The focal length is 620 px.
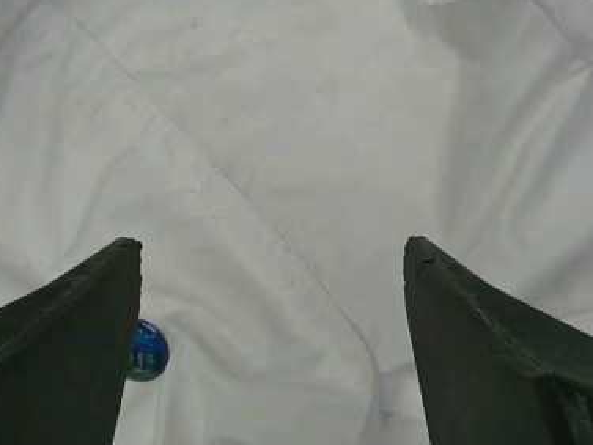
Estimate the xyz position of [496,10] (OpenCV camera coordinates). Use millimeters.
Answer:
(102, -109, 308)

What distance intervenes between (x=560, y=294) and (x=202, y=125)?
0.802ft

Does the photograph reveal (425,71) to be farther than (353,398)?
Yes

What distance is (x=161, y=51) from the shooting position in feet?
1.437

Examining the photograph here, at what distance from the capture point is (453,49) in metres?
0.376

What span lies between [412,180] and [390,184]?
0.013 metres

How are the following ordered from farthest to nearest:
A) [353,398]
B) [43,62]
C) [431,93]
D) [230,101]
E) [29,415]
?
[43,62], [230,101], [431,93], [353,398], [29,415]

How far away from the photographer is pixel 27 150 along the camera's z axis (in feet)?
1.485

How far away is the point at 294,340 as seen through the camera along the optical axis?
363mm

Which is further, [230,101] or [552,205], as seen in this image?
[230,101]

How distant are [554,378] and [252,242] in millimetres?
323

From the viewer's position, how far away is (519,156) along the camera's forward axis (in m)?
0.322

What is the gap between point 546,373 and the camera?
7.1cm

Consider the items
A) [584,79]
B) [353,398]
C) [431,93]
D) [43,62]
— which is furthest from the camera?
[43,62]

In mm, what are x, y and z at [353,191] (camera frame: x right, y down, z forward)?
(34, -20, 376)

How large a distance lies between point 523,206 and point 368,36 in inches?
6.04

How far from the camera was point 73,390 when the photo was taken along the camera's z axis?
106mm

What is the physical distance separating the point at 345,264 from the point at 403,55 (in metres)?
0.138

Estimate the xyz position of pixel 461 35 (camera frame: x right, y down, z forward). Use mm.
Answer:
(103, -116, 375)

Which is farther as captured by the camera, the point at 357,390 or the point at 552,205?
the point at 357,390

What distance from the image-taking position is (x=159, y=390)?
1.266 ft

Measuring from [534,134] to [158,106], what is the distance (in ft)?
0.819

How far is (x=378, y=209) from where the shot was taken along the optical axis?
1.210 ft
